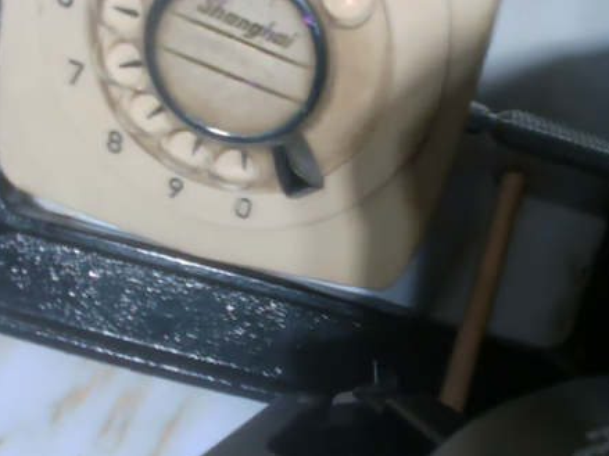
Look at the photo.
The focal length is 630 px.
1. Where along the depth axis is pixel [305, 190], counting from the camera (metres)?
0.180m
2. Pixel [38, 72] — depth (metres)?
0.181m
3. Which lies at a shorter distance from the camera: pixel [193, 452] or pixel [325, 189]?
pixel [325, 189]
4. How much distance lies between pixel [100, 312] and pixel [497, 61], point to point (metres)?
0.179m
